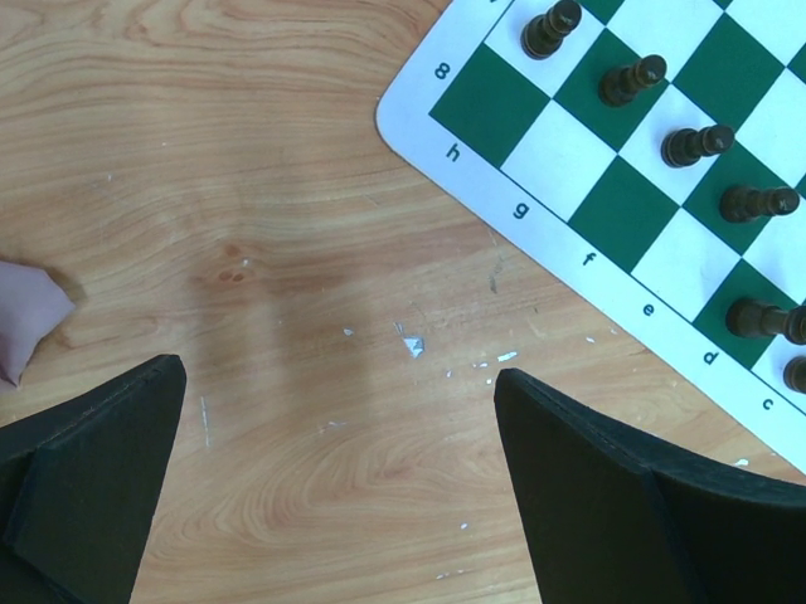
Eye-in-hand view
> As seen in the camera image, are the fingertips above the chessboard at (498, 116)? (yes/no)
No.
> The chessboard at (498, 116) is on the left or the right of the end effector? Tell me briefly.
Right.
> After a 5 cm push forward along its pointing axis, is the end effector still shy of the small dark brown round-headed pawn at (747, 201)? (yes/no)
Yes.
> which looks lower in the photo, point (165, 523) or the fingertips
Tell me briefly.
In the photo, point (165, 523) appears lower than the fingertips.
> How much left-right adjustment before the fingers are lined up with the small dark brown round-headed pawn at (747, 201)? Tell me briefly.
Should be 17.0 cm to the right.
